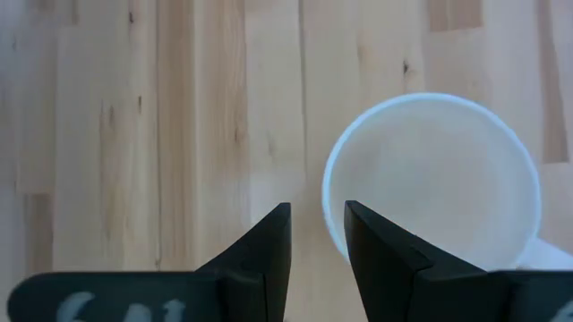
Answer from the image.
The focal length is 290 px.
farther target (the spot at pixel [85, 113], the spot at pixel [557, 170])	The spot at pixel [85, 113]
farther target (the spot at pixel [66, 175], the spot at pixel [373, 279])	The spot at pixel [66, 175]
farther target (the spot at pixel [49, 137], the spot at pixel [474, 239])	The spot at pixel [49, 137]
